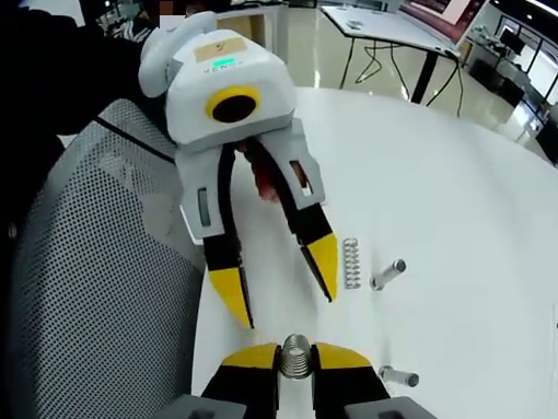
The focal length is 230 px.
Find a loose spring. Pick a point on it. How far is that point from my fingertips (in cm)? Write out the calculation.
Where the fingertips would meet: at (294, 351), depth ≈ 12.5 cm
Loose spring: at (352, 260), depth ≈ 23.7 cm
Forward = object depth - fingertip depth = 23.7 - 12.5 = 11.2 cm
Right of the fingertips ≈ 6.5 cm
Down from the fingertips ≈ -4.5 cm
Distance = √(forward² + right² + down²) = √(11.2² + 6.5² + (-4.5)²) = 13.7 cm
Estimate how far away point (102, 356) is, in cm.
13.1
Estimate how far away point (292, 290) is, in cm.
22.6
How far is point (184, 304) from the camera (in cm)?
23.3
